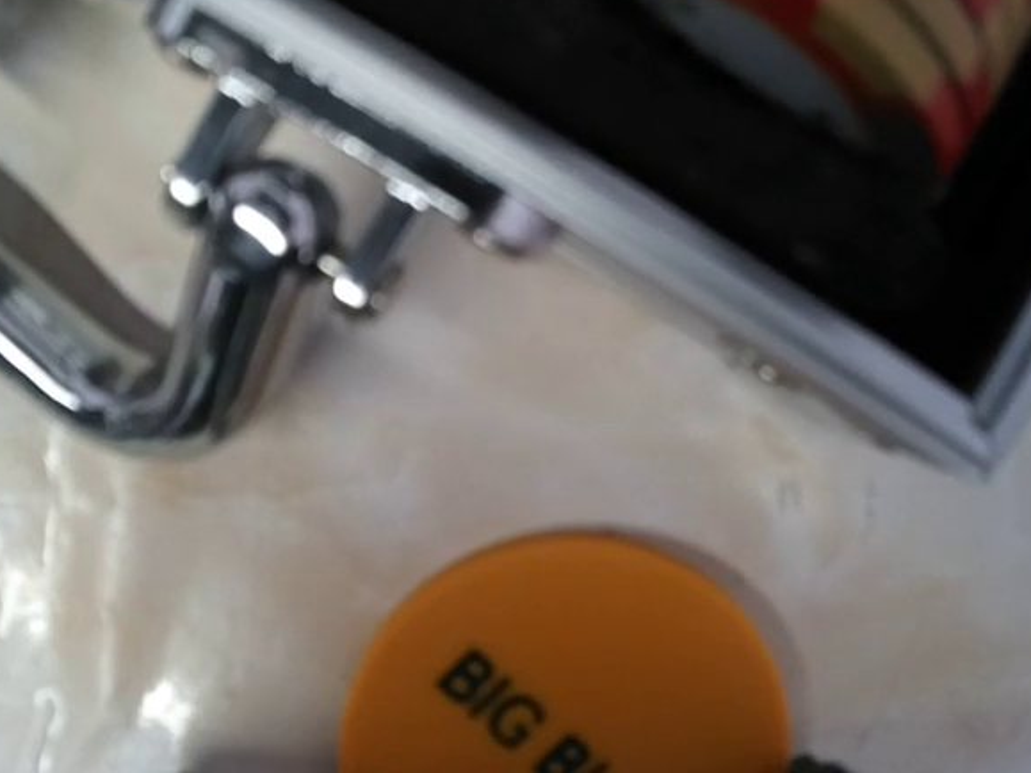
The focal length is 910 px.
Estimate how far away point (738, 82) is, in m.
0.062
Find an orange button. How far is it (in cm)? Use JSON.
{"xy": [556, 652], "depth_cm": 9.0}
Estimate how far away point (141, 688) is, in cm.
9.5
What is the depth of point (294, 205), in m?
0.066
